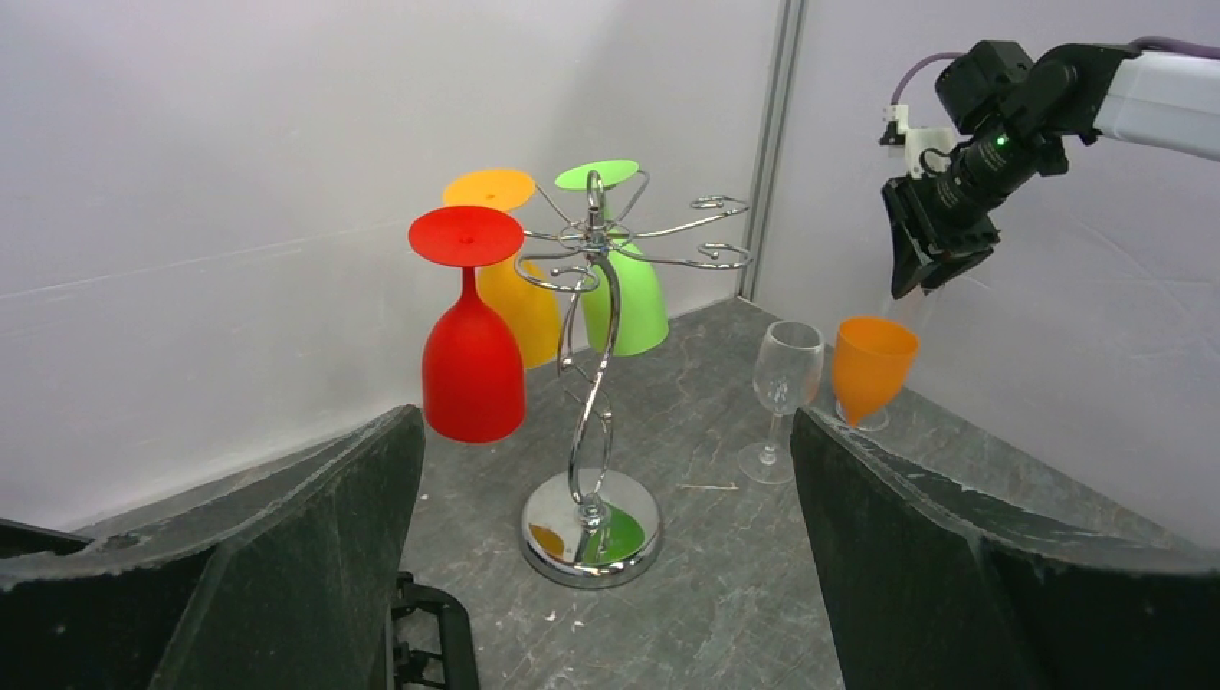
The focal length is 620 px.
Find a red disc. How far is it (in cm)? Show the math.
Position in the image: (463, 236)
Edges: (407, 236), (524, 236)
Size in pixels = 524 - 407 = 117 px
Real size: about 7.5 cm
Distance = focal length * real size / size in pixels = 620 * 7.5 / 117 = 39.7 cm
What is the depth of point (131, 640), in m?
0.057
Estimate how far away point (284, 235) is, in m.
0.638
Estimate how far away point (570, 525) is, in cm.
61.6
